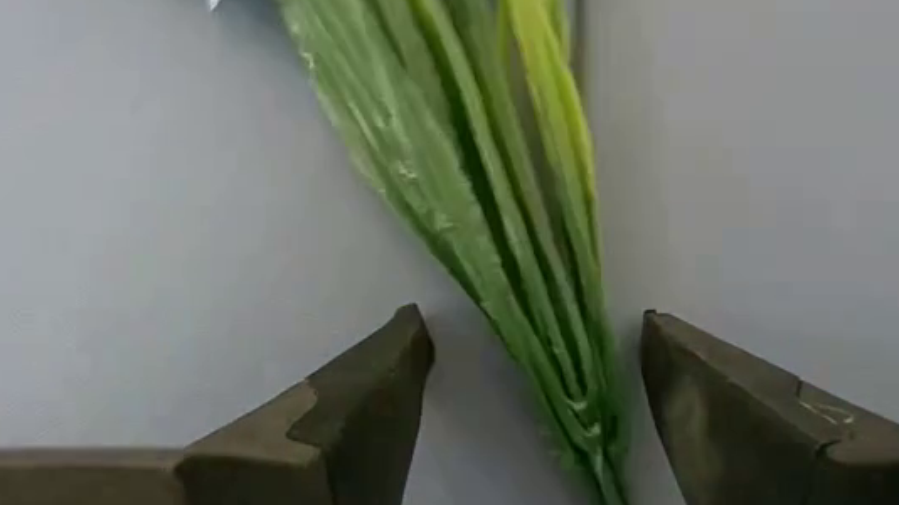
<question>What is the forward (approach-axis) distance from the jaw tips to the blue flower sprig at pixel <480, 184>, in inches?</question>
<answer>0.2 inches</answer>
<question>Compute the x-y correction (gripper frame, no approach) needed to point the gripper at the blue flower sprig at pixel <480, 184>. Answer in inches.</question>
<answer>0.4 inches left and 1.2 inches up</answer>
